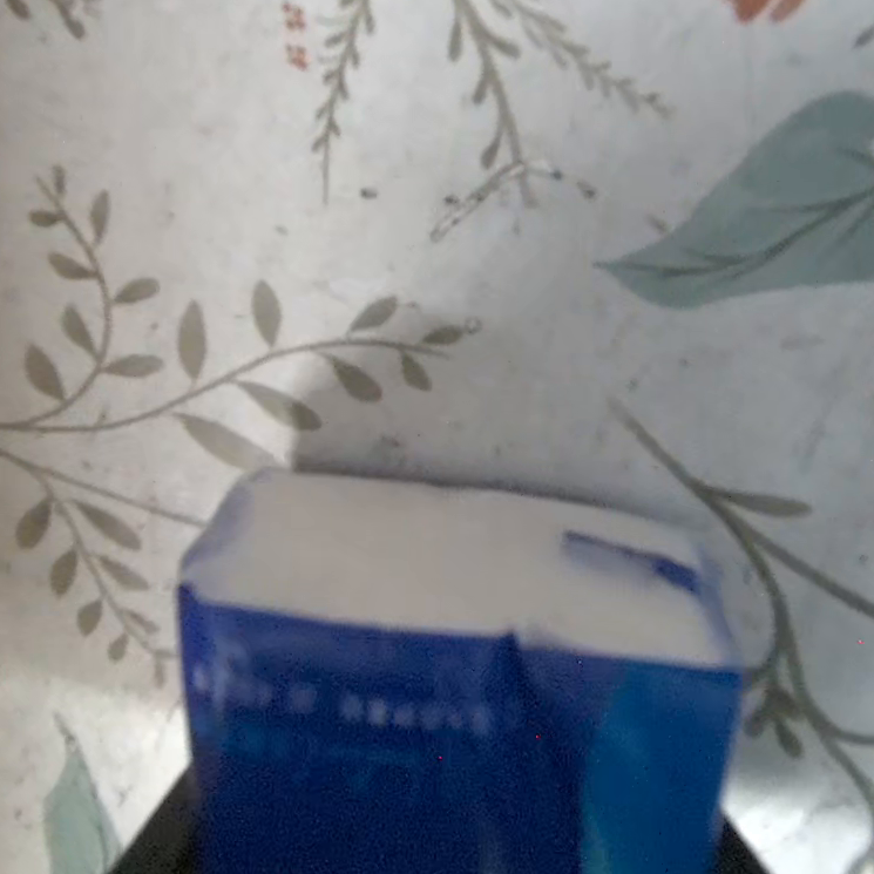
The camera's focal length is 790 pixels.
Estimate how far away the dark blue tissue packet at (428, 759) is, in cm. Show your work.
True span ≈ 4.6 cm
Edges: (191, 759), (726, 759)
Span in the image = 726 − 191 = 535 px
Depth = focal length × true span ÷ span in the image = 790 × 4.6 ÷ 535 = 6.8 cm
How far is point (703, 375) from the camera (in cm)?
9.1
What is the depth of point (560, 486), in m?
0.095
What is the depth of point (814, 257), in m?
0.087
